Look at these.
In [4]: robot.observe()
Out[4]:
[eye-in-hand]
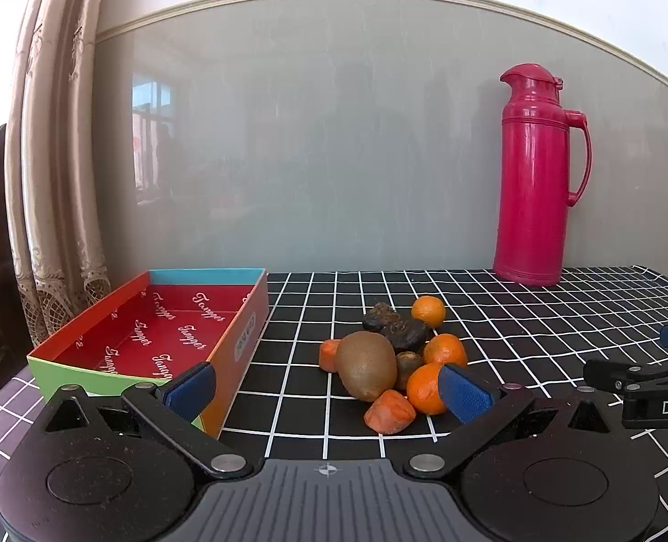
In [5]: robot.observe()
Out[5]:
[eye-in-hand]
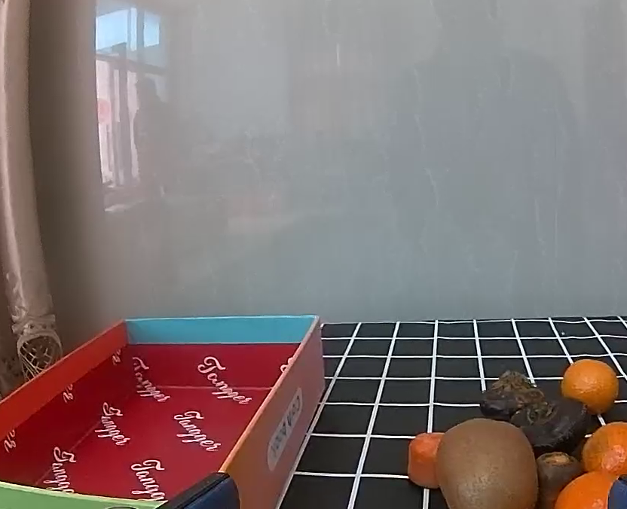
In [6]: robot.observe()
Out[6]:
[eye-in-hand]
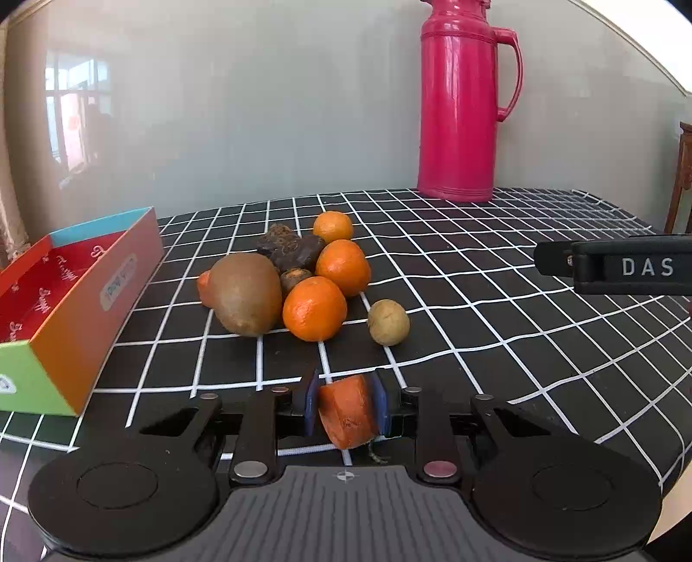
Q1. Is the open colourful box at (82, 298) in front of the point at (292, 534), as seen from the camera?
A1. no

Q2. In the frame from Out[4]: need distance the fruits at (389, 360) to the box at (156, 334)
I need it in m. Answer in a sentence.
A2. The actual distance between the fruits at (389, 360) and the box at (156, 334) is close to 0.275 m.

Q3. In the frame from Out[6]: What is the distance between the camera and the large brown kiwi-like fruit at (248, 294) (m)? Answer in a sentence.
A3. The estimated depth of the large brown kiwi-like fruit at (248, 294) from the camera is 0.189 m.

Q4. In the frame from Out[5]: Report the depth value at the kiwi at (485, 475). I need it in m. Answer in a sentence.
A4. The depth of the kiwi at (485, 475) is 0.228 m.

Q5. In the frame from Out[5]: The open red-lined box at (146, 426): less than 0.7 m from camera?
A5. yes

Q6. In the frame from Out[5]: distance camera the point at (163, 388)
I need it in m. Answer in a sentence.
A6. The depth at the point at (163, 388) is 0.451 m.

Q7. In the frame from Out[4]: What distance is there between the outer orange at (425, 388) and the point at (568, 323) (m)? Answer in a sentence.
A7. As the crow flies, the outer orange at (425, 388) to the point at (568, 323) is 0.286 m.

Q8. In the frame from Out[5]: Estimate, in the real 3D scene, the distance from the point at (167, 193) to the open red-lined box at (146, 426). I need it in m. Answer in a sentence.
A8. Measured in 3D, the distance from the point at (167, 193) to the open red-lined box at (146, 426) is 0.340 m.

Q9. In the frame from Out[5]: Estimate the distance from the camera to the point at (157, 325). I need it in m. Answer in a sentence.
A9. The camera is separated from the point at (157, 325) by 0.448 m.

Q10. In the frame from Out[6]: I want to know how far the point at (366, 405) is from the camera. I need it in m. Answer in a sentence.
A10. The picture puts the point at (366, 405) at a depth of 0.120 m.

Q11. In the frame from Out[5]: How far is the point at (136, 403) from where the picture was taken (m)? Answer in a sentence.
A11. The point at (136, 403) has a depth from the camera of 0.425 m.

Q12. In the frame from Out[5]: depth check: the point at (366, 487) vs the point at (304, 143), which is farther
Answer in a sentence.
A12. Of the point at (366, 487) and the point at (304, 143), the one sitting further away is the point at (304, 143).

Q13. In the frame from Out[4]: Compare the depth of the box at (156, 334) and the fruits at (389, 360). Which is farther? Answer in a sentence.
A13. As for the box at (156, 334) and the fruits at (389, 360), the farther away is the box.

